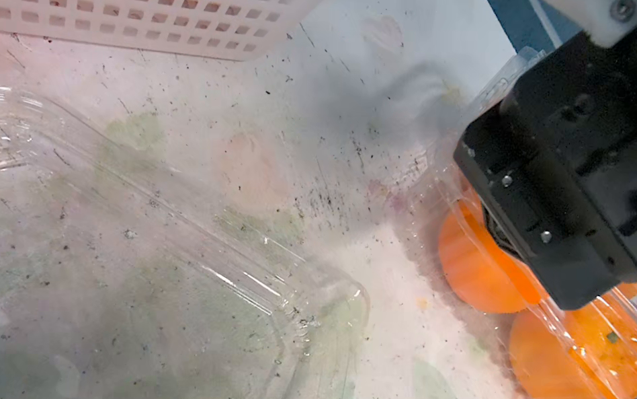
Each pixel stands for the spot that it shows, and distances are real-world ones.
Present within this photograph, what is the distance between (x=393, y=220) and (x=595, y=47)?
0.162 m

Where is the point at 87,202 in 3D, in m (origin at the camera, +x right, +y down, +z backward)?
(-0.104, 0.002, -0.200)

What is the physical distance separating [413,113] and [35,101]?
0.765ft

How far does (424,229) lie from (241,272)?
13.1cm

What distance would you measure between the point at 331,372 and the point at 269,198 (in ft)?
0.305

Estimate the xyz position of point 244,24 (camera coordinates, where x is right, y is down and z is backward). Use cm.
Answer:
(-3.8, -8.0, -24.6)

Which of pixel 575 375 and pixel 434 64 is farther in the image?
pixel 434 64

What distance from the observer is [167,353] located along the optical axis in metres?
0.188

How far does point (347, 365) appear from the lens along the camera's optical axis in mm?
229

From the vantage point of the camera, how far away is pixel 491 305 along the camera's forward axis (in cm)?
26.4

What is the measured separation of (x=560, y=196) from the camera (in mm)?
136

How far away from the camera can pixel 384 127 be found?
1.040 ft

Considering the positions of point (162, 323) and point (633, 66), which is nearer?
point (633, 66)

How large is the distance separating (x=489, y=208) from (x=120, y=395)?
155mm

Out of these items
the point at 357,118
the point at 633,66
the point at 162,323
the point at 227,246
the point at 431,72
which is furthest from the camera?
the point at 431,72

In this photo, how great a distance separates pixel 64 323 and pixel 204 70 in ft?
0.490

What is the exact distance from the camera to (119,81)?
23.5 centimetres

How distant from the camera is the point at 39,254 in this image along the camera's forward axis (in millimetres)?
181

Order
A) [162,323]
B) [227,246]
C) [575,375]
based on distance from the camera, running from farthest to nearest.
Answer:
[575,375] → [227,246] → [162,323]

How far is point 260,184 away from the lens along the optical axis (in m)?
0.250

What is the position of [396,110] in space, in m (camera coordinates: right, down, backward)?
(0.052, -0.054, -0.330)

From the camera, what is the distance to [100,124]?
0.718ft

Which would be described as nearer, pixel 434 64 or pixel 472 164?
pixel 472 164
